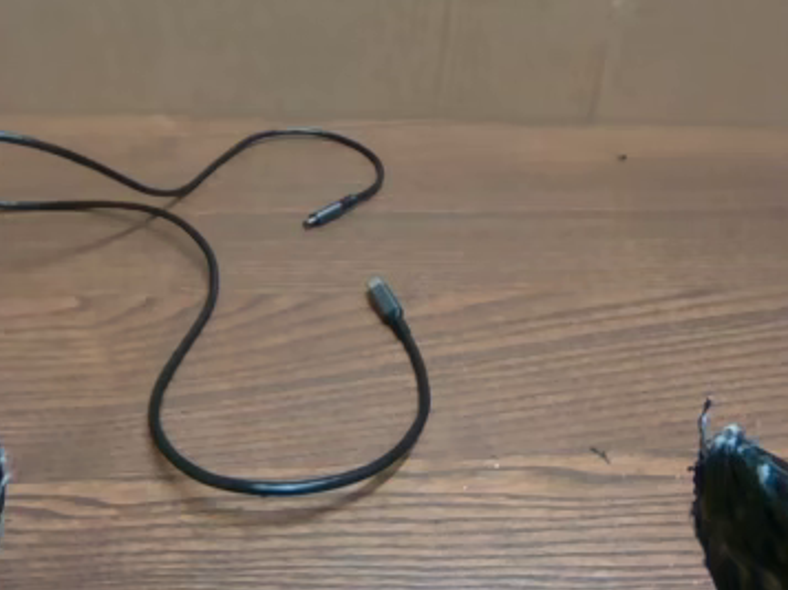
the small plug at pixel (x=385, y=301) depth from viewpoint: 394 mm
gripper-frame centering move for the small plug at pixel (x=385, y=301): right: 14 mm, then down: 145 mm
